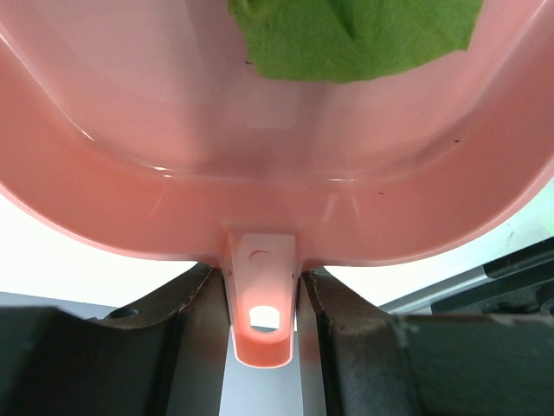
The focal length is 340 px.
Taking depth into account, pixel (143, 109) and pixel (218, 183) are 0.035 metres apart.
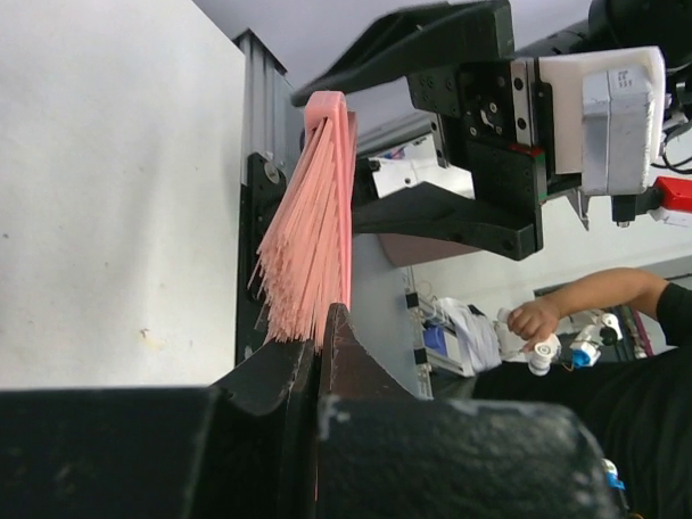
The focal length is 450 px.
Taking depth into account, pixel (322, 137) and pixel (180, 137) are 0.366 metres apart.
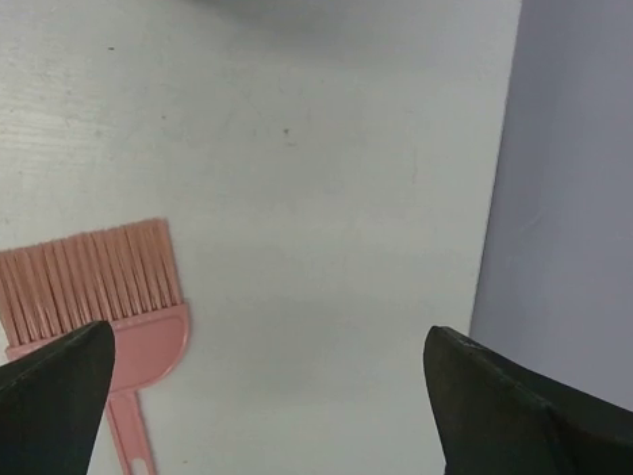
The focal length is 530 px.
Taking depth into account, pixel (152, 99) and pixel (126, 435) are 0.237 metres apart.
